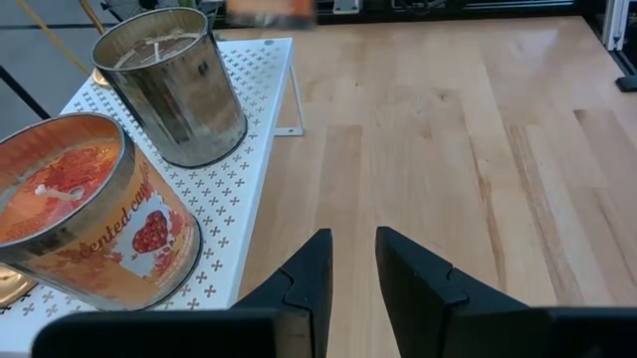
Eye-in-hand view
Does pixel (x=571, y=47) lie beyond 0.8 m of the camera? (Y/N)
N
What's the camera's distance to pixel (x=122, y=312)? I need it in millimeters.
Looks like 36 mm.
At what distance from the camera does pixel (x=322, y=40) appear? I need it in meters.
It's roughly 0.606 m from the lens.
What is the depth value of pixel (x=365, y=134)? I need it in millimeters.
Maybe 448 mm.
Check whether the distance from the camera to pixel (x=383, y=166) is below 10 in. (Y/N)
N
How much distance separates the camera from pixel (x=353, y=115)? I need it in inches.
18.6 in from the camera.
